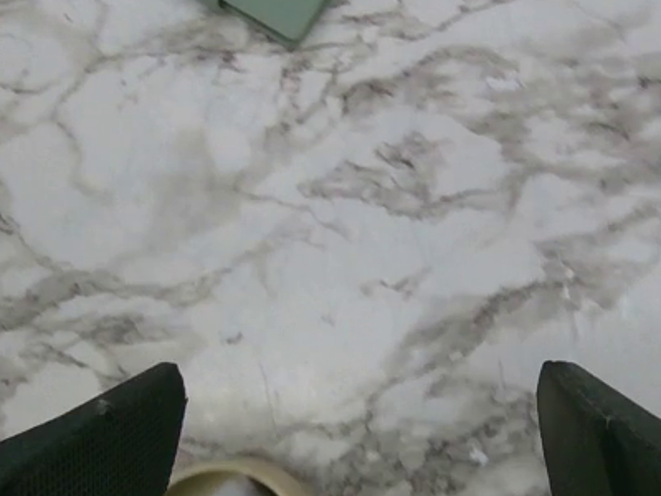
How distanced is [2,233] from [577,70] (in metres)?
0.29

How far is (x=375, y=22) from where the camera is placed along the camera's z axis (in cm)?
36.6

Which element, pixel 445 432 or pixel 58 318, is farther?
pixel 58 318

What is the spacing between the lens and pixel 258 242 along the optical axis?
35.2cm

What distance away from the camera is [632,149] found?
0.34 m

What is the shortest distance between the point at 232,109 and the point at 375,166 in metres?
0.08

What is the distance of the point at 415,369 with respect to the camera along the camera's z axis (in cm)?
33.2

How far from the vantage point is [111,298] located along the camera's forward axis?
1.168 ft

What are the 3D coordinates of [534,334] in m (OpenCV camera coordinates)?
(0.096, 0.041, 0.328)

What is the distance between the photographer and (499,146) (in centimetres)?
34.7

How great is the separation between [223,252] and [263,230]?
22 millimetres

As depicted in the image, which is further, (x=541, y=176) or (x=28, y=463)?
(x=541, y=176)

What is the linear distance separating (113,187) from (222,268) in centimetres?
6.9

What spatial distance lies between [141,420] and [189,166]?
25.1cm

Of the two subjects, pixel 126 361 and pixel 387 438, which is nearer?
pixel 387 438

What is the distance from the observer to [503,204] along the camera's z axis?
0.34 meters

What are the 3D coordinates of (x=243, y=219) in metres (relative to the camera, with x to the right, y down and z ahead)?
(-0.041, -0.014, 0.355)

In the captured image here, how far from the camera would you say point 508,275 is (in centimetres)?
33.5

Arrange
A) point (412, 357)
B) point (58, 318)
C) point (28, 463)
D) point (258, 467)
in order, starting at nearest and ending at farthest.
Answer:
point (28, 463), point (258, 467), point (412, 357), point (58, 318)

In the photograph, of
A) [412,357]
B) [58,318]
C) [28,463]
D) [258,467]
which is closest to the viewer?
[28,463]

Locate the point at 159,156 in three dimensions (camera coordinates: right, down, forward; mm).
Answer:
(-83, -45, 366)

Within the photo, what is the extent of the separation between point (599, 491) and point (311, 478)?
241mm

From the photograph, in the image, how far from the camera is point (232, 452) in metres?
0.34
